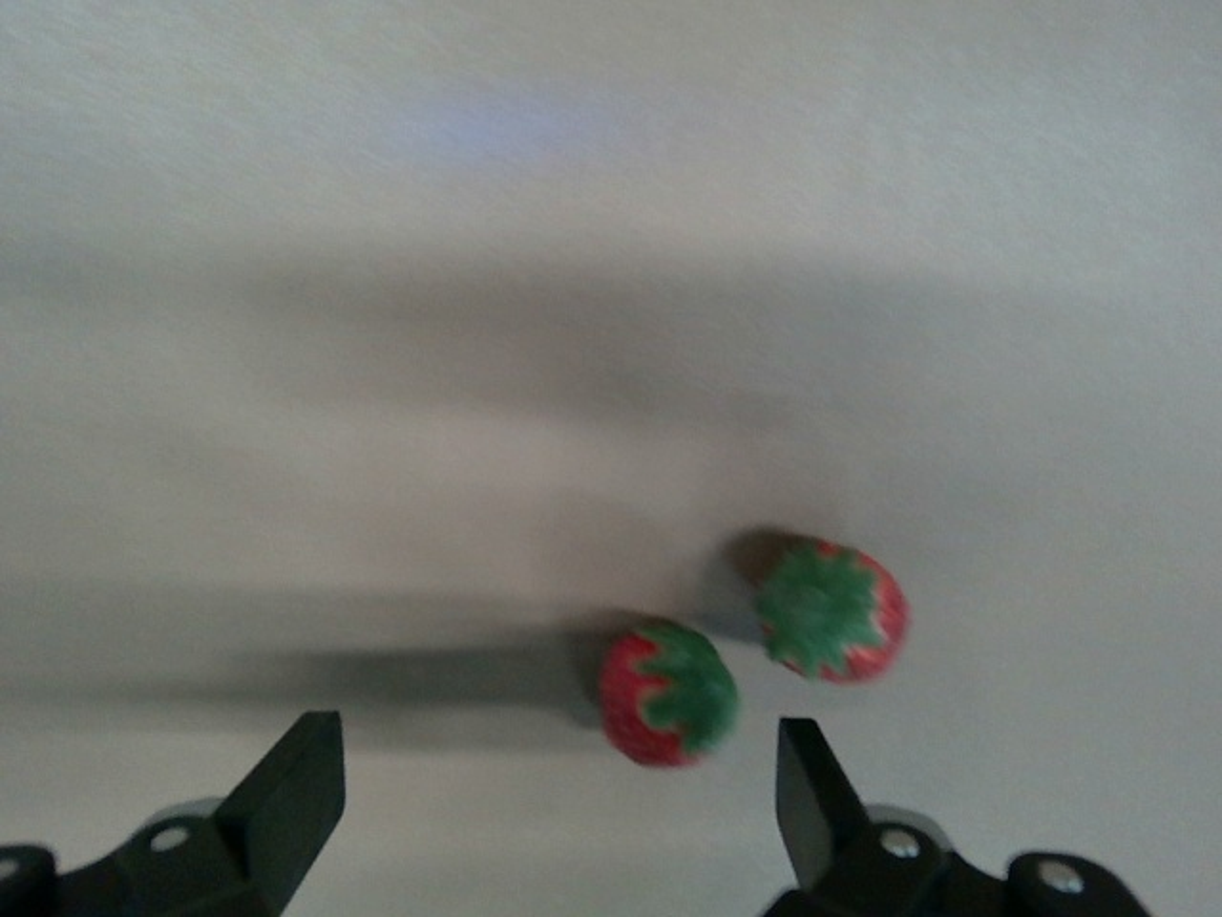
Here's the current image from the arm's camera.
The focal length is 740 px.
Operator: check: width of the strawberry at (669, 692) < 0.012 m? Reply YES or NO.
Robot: NO
